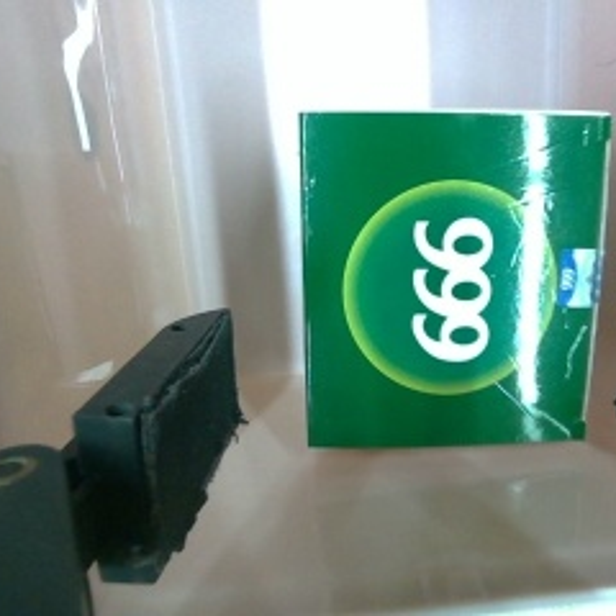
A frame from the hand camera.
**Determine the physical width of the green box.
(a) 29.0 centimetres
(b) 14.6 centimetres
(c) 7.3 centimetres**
(c)

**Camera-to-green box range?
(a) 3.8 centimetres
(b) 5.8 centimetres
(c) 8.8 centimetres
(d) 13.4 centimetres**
(d)

